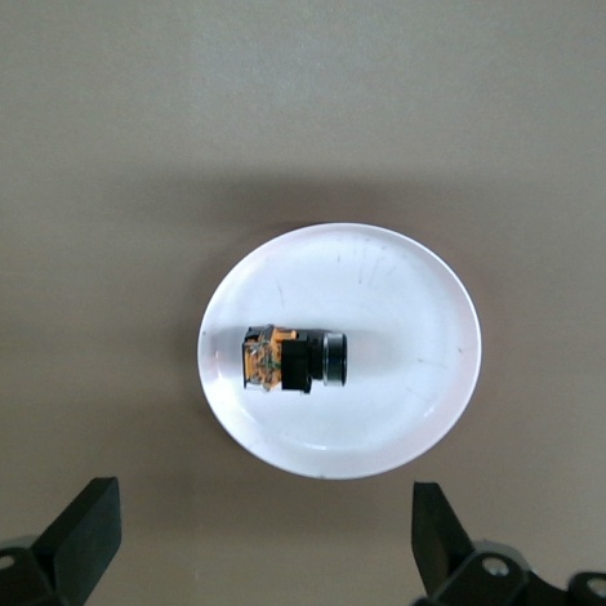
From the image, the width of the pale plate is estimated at 18.8 centimetres.
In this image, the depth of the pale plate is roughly 32.8 centimetres.
